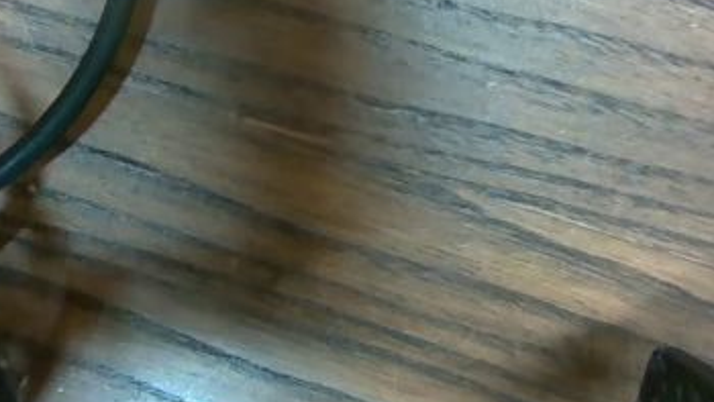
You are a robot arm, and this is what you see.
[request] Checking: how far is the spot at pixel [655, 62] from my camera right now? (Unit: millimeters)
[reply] 97 mm
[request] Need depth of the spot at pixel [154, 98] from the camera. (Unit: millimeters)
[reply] 91 mm
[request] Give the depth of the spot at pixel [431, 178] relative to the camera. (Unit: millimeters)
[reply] 98 mm
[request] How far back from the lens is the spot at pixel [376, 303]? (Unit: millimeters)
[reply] 102 mm
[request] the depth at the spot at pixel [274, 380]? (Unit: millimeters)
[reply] 103 mm
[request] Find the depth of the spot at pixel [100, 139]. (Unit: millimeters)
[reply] 92 mm
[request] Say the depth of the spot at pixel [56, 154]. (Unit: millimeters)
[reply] 92 mm
